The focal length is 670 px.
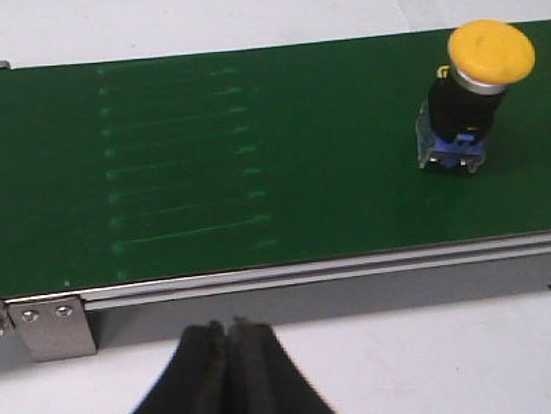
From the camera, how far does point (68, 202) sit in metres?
0.334

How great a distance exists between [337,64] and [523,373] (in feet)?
0.670

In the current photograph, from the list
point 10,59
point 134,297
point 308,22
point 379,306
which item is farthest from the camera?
point 308,22

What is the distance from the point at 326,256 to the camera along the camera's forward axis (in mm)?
331

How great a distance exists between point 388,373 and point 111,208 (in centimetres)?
17.7

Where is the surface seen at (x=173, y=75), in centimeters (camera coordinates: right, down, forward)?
(-6.0, -7.7, 38.9)

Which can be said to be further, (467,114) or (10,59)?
(10,59)

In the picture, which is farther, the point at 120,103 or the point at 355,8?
the point at 355,8

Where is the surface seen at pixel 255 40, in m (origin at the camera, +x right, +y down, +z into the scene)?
(-0.015, -0.128, 0.516)

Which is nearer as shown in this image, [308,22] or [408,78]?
[408,78]

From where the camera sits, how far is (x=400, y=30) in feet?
1.759

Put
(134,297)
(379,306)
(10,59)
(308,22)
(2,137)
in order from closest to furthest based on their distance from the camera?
(134,297)
(2,137)
(379,306)
(10,59)
(308,22)

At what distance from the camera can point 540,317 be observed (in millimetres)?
405

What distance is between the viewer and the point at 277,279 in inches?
13.22

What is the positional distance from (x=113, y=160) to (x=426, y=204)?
165 millimetres

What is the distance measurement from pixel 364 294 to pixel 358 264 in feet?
0.236

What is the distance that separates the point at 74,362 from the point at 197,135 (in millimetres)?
142

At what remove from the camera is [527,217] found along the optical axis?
0.354 meters

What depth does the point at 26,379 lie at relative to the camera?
0.352 m

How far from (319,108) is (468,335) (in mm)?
155

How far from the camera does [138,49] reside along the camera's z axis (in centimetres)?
49.8

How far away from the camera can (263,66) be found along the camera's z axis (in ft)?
1.311

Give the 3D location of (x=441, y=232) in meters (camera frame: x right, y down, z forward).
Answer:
(0.083, 0.013, 0.344)
